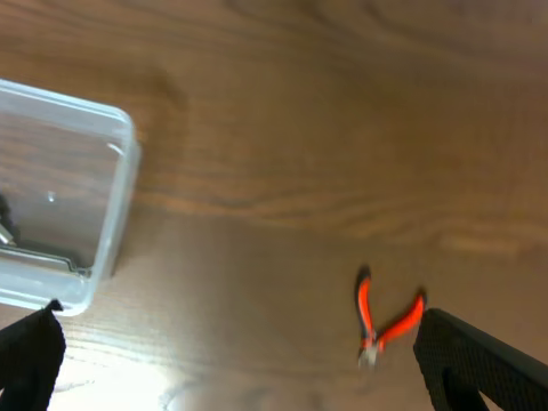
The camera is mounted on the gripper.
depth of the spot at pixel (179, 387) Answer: around 404 millimeters
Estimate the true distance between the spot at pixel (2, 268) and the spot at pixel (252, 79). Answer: around 355 millimeters
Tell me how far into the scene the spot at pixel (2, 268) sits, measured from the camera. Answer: around 379 millimeters
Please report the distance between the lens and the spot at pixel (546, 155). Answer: around 487 millimeters
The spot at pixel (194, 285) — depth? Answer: around 412 millimeters
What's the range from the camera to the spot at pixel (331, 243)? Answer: around 439 millimeters
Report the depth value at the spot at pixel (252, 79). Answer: around 435 millimeters
